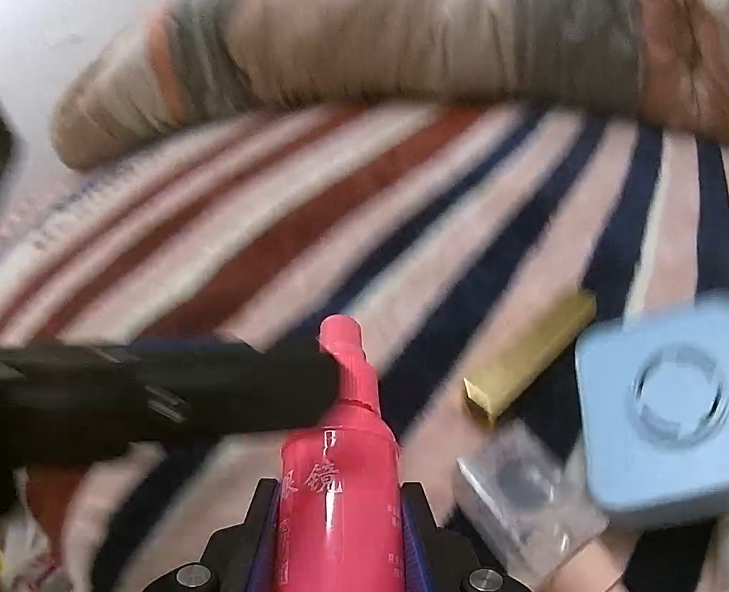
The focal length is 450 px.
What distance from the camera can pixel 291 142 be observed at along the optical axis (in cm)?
53.0

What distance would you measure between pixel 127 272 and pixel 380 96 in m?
0.430

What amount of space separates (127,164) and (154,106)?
4.64 inches

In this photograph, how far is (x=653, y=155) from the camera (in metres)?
0.375

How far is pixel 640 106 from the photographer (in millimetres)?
423

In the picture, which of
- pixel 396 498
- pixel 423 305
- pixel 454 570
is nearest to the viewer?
pixel 454 570

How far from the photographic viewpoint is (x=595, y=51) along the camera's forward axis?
403 mm

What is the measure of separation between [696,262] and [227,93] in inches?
28.12

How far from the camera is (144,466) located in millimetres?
195

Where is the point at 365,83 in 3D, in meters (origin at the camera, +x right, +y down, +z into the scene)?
(0.006, -0.302, 0.580)

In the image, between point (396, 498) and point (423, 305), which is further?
point (423, 305)

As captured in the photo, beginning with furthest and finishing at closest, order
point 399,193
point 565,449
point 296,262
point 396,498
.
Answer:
point 399,193 → point 296,262 → point 565,449 → point 396,498

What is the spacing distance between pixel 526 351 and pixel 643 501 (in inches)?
3.45

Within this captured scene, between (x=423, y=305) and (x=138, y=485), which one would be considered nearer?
(x=138, y=485)

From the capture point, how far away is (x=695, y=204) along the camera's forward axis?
292 millimetres

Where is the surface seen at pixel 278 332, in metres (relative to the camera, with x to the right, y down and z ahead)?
(-0.049, 0.021, 0.253)

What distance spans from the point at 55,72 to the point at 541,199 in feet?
7.425

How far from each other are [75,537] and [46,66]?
227.8 cm

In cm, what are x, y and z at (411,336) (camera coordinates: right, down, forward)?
(2.4, 2.1, 23.0)

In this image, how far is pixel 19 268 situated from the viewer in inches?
19.37

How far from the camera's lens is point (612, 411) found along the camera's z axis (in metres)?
0.143

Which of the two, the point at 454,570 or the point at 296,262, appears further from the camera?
the point at 296,262

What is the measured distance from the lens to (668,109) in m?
0.400
